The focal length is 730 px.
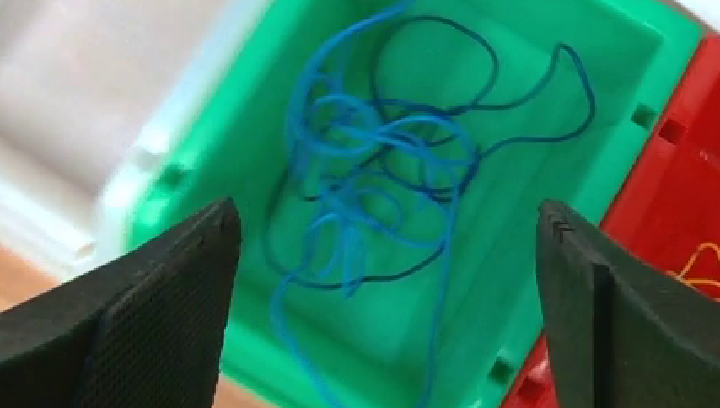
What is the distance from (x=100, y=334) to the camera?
0.089m

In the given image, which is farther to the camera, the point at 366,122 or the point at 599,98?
the point at 366,122

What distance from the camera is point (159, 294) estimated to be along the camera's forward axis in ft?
0.351

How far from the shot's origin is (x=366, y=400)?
0.254 metres

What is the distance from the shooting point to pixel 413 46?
0.290 metres

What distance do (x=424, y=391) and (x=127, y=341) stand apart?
0.583ft

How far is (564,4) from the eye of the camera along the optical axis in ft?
0.754

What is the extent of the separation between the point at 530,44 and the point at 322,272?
0.400 ft

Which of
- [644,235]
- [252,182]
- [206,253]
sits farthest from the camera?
[644,235]

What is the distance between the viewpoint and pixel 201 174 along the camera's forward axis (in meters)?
0.221

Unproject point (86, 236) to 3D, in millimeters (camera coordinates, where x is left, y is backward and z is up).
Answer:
(91, -254, -10)

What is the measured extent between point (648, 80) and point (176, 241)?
6.24 inches

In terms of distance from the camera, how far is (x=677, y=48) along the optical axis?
0.703 ft

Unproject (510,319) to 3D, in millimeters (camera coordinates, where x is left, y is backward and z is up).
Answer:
(-45, -216, -34)

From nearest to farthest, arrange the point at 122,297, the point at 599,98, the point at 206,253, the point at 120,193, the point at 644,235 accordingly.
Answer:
the point at 122,297 → the point at 206,253 → the point at 120,193 → the point at 599,98 → the point at 644,235

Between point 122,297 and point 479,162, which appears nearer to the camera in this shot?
point 122,297

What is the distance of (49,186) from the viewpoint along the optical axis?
273mm

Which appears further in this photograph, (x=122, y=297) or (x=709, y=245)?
(x=709, y=245)

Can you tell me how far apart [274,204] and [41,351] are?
214 mm

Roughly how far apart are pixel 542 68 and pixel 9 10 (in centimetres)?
21.4

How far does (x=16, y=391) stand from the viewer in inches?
2.79

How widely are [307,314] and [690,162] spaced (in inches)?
6.56

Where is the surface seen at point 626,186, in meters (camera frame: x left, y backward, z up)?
(-0.081, -0.216, 0.005)
